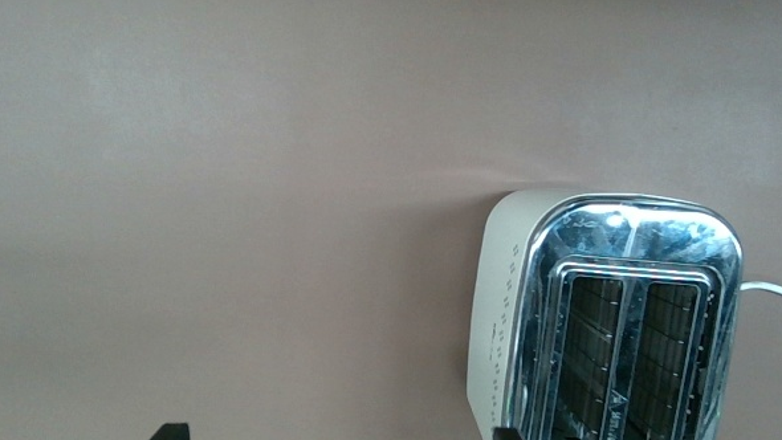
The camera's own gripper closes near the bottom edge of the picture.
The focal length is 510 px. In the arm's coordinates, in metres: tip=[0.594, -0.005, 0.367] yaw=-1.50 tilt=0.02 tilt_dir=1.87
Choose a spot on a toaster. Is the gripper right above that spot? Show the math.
Toaster: pixel (607, 292)
Spot straight below the gripper: (372, 266)
Gap right in the image ≈ 0.168 m
Gap up in the image ≈ 0.006 m, ignoring height (the point only appears below the landing spot because of the viewpoint)
Image right, in the arm's axes = (cos(yaw), sin(yaw)) = (cos(-1.50), sin(-1.50)) = (0.071, -0.997)
Image up, in the arm's axes = (-sin(yaw), cos(yaw)) = (0.997, 0.071)
Move = gap right × image right + gap up × image up = 0.168 × (0.071, -0.997) + 0.006 × (0.997, 0.071) = (0.018, -0.167) m
Goal = tip + move = (0.594, -0.005) + (0.018, -0.167) = (0.612, -0.172) m
Distance to move = √(0.018² + (-0.167)²) = 0.168 m
Lined up (within 0.02 m)? 0.168 ≥ 0.02, so no
